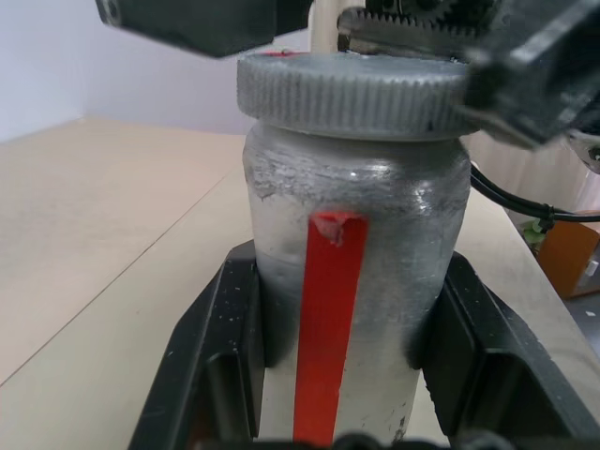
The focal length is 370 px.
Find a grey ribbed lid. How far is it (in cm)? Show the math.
Pixel: (347, 95)
Edges: (237, 88), (450, 103)
Apparent span = √((450 - 237)² + (103 - 88)²) = 214 px
True span ≈ 3.3 cm
Distance from the camera = focal length × true span / apparent span = 370 × 3.3 / 214 = 5.7 cm
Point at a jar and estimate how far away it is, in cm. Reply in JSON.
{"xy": [375, 245], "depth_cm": 5.9}
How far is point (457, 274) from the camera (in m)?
0.074
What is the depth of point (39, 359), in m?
0.222
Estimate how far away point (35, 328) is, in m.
0.243
